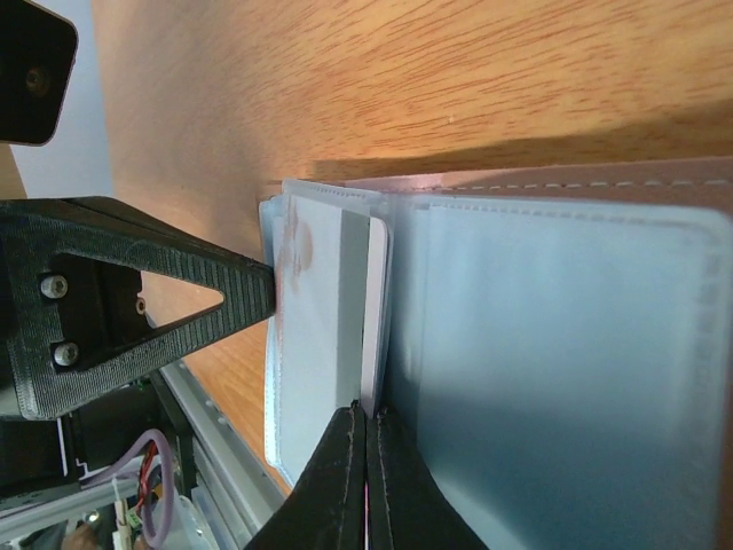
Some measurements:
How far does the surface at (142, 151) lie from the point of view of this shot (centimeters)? 35.8 cm.
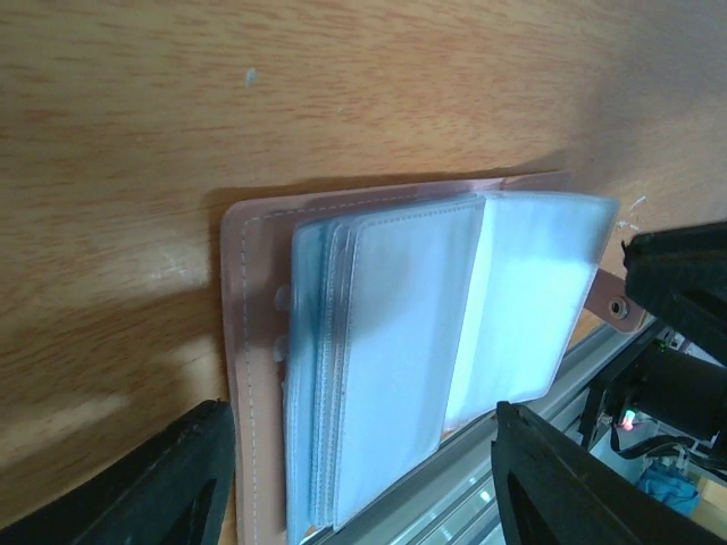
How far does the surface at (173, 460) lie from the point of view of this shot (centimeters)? 6.7 cm.
